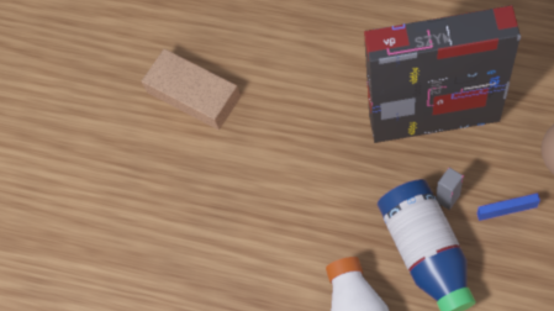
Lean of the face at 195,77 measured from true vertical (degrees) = 90
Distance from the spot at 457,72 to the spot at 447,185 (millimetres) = 102
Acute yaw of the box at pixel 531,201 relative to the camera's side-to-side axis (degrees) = 11
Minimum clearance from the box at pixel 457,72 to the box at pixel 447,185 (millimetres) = 54
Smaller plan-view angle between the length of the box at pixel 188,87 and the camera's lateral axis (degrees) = 31
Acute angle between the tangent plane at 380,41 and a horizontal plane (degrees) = 0
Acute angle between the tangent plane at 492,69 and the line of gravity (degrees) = 0
